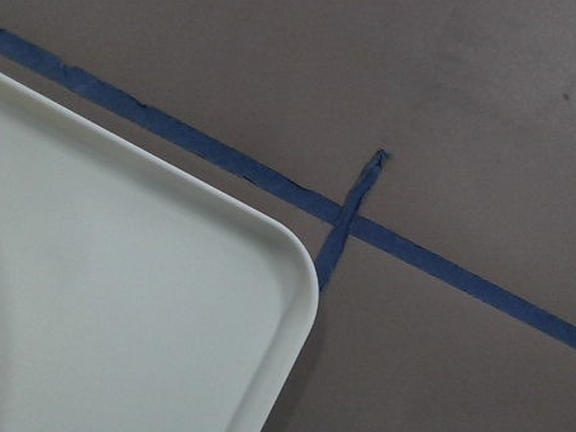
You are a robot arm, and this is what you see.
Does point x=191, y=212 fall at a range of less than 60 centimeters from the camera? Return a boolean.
true
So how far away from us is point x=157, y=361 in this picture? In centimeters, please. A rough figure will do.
around 25 centimeters
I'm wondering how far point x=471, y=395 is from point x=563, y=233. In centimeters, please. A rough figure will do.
around 10 centimeters
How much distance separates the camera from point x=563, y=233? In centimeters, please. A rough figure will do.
around 30 centimeters
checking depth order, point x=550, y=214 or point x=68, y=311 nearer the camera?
point x=68, y=311
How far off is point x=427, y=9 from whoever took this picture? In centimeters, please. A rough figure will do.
around 29 centimeters
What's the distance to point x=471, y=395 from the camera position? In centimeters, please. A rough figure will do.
around 28 centimeters
